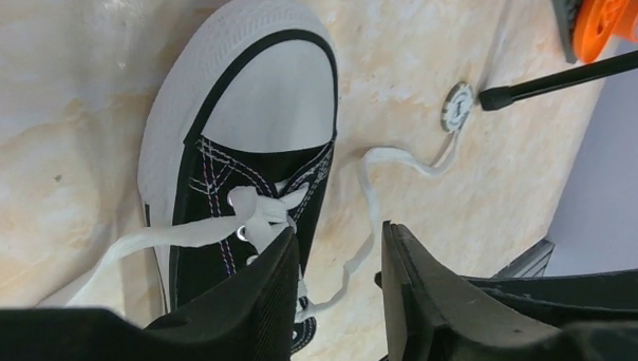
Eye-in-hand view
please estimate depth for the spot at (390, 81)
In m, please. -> 0.280 metres
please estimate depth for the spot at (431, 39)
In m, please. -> 0.293 metres
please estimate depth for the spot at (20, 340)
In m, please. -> 0.034 metres
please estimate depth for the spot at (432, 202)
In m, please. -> 0.386 metres
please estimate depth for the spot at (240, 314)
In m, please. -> 0.079 metres
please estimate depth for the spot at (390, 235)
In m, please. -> 0.133 metres
